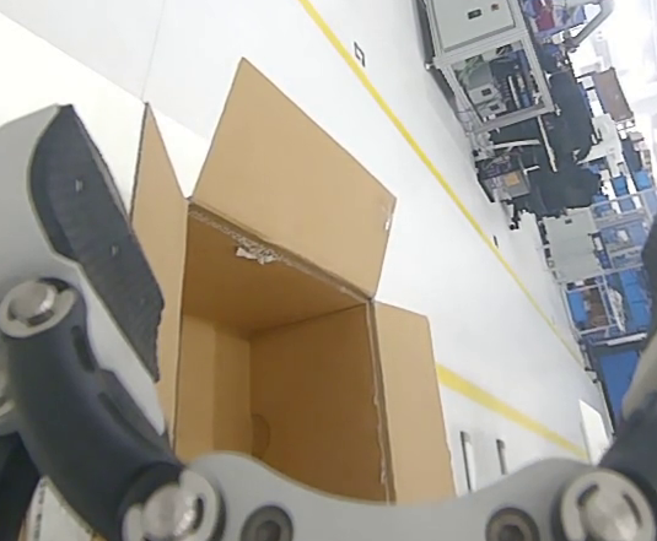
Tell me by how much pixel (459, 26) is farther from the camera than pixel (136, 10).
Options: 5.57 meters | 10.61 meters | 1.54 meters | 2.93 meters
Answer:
2.93 meters
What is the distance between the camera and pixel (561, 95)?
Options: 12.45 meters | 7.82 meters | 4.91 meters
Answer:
4.91 meters
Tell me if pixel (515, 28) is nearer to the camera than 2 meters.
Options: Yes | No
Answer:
No
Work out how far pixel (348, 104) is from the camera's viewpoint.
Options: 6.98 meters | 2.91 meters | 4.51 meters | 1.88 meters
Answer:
2.91 meters
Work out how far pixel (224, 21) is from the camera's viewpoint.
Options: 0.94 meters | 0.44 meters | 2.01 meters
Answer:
2.01 meters
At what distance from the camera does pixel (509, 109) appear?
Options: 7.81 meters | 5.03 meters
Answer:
5.03 meters
